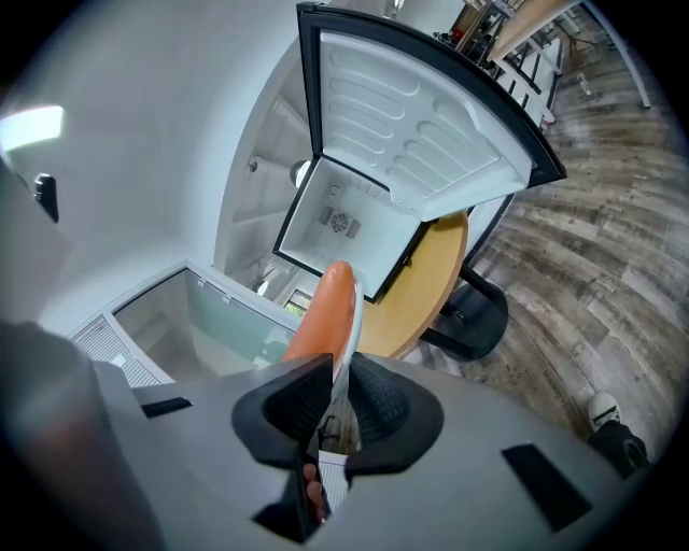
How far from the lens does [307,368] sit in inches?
3.21

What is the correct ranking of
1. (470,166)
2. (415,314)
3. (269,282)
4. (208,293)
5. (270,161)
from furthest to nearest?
1. (269,282)
2. (270,161)
3. (208,293)
4. (415,314)
5. (470,166)

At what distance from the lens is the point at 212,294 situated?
4.452ft

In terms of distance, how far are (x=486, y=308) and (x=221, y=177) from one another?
2.26 metres

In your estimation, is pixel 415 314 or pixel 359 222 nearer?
pixel 415 314

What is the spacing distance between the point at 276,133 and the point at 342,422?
4840mm

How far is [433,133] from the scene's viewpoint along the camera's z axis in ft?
0.71

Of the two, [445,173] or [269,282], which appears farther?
[269,282]

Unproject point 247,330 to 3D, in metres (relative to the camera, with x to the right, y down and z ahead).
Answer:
(-0.989, 0.601, 1.481)

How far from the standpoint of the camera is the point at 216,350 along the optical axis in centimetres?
163.6

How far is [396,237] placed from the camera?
2.201 ft

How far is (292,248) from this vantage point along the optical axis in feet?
2.19

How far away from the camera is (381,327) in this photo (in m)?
0.55

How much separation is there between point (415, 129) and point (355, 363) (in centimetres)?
37.3

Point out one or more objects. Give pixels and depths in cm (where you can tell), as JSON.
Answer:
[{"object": "desk", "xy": [431, 283], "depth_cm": 41.2}, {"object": "plate", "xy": [355, 324]}, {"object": "orange food", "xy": [320, 315], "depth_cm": 12.4}, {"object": "fridge", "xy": [346, 232], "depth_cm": 76.5}]

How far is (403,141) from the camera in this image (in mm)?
270

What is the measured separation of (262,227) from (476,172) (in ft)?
14.61

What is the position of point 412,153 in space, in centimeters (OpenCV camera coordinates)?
(15.2, -26.0, 28.9)
